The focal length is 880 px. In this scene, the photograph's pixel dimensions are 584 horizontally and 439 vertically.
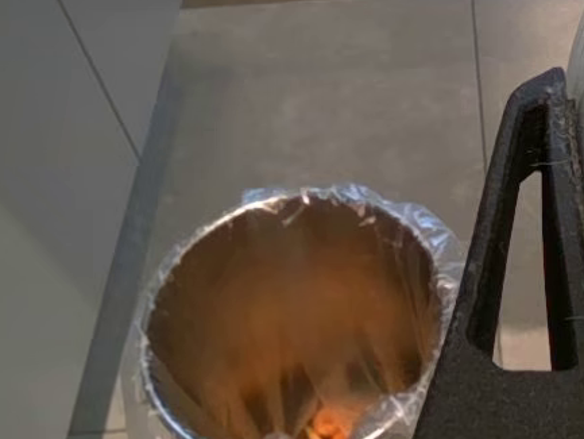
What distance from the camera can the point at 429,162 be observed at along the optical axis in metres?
1.009

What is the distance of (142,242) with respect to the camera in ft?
3.319

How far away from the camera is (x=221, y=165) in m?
1.063

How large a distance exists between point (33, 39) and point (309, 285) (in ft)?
0.961

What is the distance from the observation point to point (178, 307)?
2.046 feet

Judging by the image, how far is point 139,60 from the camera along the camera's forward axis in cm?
95.9

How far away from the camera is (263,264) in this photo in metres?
0.656

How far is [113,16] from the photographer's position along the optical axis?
2.950 ft

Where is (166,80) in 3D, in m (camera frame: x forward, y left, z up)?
(1.166, 0.153, 0.176)

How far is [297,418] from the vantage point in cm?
76.8

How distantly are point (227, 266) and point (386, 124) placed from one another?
18.19 inches

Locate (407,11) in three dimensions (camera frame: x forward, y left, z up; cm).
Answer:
(117.2, -15.2, 27.9)

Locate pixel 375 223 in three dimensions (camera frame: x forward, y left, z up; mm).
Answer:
(614, -57, -3)

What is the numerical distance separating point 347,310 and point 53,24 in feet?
1.117

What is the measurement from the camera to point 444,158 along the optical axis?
1.008 metres
